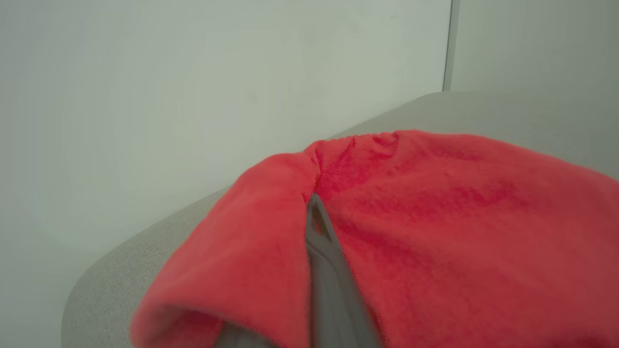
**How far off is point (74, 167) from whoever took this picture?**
34.7 centimetres

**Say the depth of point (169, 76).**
39.4 centimetres

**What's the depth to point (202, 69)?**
42.1 centimetres

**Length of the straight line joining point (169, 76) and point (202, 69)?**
5.0 centimetres

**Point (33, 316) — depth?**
35.1 centimetres

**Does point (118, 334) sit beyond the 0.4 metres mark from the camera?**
No

